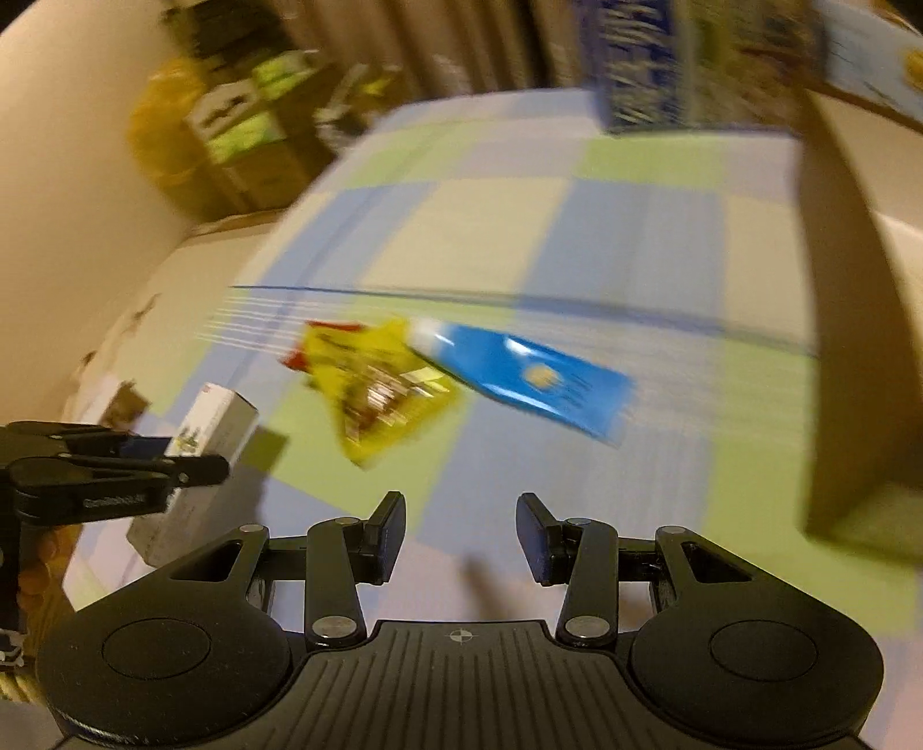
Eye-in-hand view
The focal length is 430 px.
When pixel columns are numbered from the left, which object has the smaller column index, the blue tube or the yellow snack packet at (379,389)?
1. the blue tube
2. the yellow snack packet
2

Seen from the camera, is the motion left or right when the hand shifts sideways from where the yellow snack packet at (379,389) is to where the blue tube is?
1. right
2. left
1

